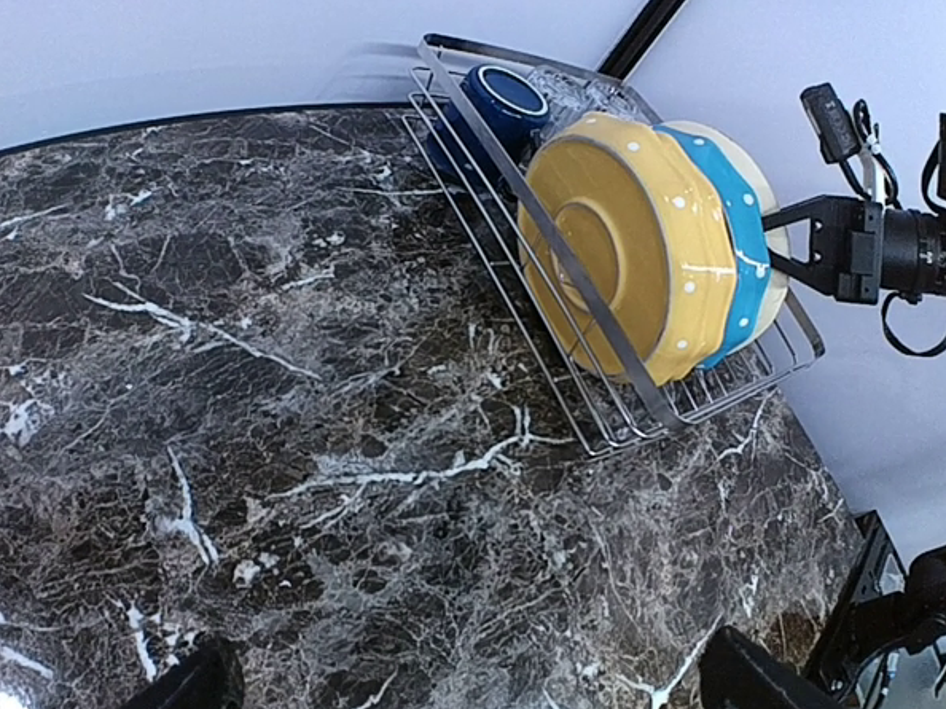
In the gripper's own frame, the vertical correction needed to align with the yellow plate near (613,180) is 7.3 centimetres up.
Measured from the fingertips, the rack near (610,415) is 37.0 centimetres away.
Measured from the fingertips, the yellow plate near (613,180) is 29.2 centimetres away.
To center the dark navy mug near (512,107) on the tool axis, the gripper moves 3.7 centimetres right and 12.5 centimetres up.
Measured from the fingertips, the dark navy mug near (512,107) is 42.4 centimetres away.
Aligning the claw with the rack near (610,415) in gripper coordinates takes 11.9 centimetres right and 11.8 centimetres down.
